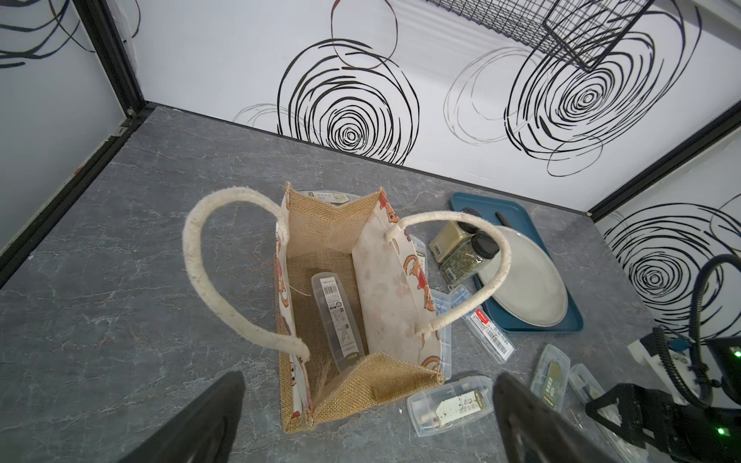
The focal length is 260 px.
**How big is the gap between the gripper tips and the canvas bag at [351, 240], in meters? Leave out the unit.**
0.293

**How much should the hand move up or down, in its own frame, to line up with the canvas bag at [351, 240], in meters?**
0.093 down

